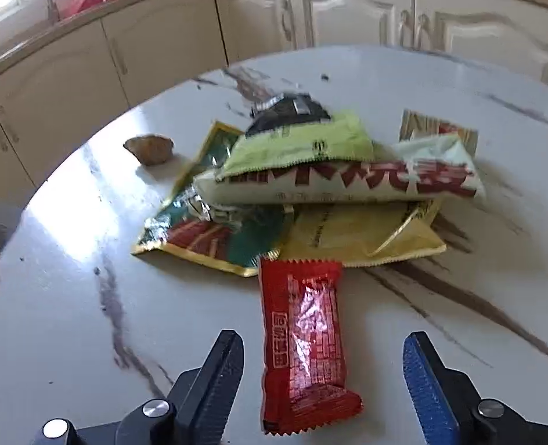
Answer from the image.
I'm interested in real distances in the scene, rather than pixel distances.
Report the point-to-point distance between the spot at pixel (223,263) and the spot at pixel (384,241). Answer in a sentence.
The straight-line distance between the spot at pixel (223,263) and the spot at pixel (384,241) is 7.8 cm.
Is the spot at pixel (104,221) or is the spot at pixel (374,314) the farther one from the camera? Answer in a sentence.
Out of the spot at pixel (104,221) and the spot at pixel (374,314), the one further from the camera is the spot at pixel (104,221).
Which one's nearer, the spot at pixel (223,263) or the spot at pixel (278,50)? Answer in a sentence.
When the spot at pixel (223,263) and the spot at pixel (278,50) are compared by distance to the camera, the closer is the spot at pixel (223,263).
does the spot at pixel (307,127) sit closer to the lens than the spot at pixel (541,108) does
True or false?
True
